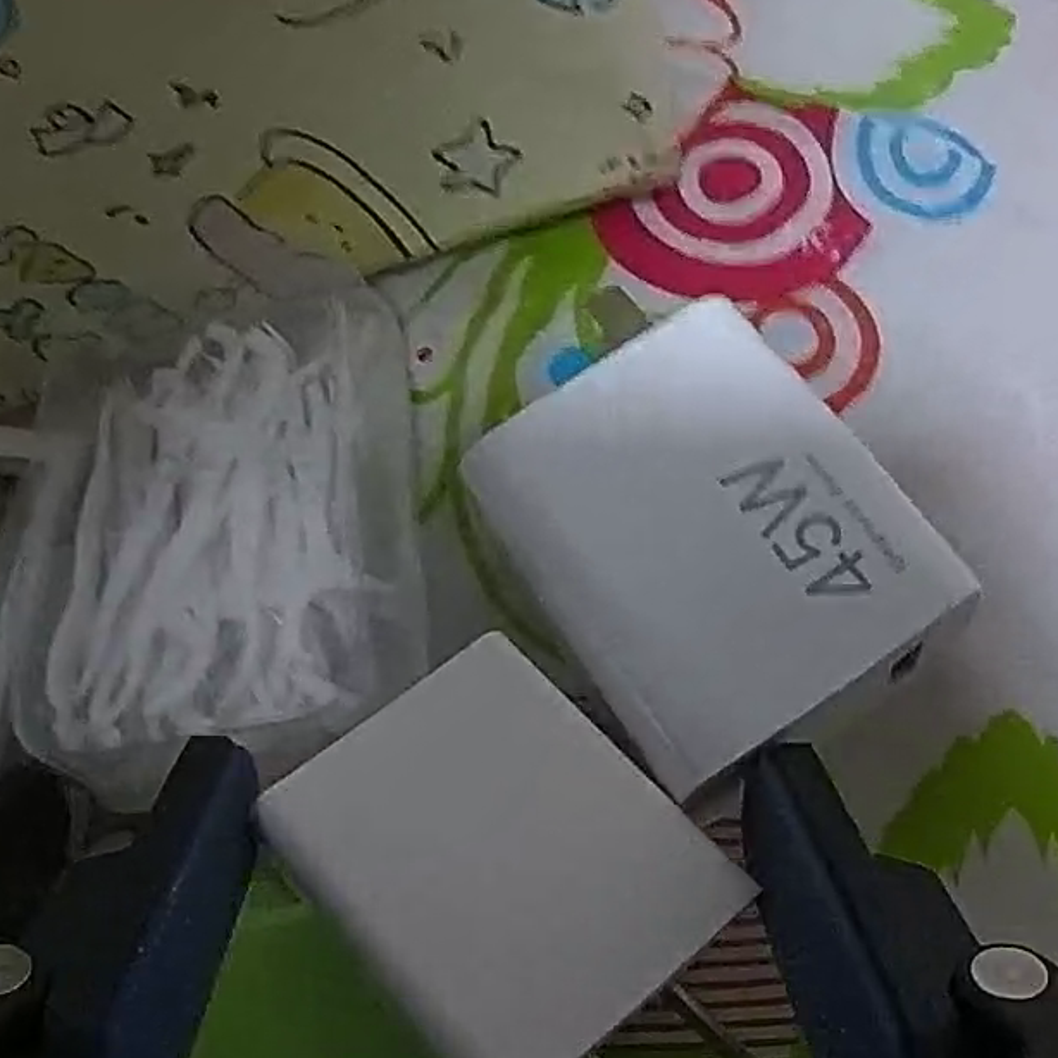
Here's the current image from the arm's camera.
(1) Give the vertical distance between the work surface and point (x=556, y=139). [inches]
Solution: 0.9 inches
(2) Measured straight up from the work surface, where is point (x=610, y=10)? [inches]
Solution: 1.8 inches
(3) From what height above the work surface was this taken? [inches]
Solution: 5.7 inches
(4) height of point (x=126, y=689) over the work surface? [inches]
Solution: 0.8 inches
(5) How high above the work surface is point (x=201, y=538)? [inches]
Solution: 0.7 inches
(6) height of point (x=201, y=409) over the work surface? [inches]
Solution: 0.6 inches
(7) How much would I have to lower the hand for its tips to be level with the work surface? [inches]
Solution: 0.6 inches
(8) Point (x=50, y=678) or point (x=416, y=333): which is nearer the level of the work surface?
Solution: Point (x=416, y=333)
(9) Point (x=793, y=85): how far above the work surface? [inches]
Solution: 0.0 inches
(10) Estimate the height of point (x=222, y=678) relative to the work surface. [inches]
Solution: 0.7 inches
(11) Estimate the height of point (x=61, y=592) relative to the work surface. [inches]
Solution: 0.8 inches
